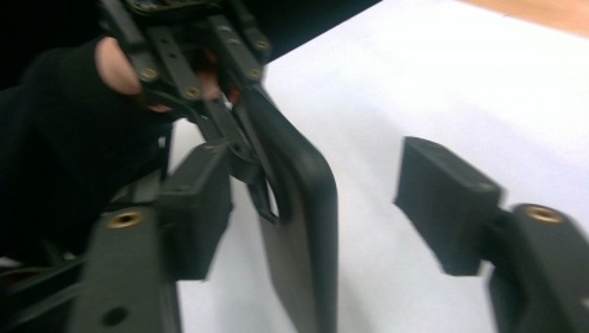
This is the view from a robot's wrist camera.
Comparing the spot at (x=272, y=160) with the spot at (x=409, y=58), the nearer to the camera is the spot at (x=272, y=160).
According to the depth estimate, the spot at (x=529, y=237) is 6 centimeters from the camera.
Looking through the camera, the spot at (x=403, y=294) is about 22 centimeters away.
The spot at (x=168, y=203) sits 7 centimeters from the camera.
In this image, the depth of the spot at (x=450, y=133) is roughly 30 centimeters.
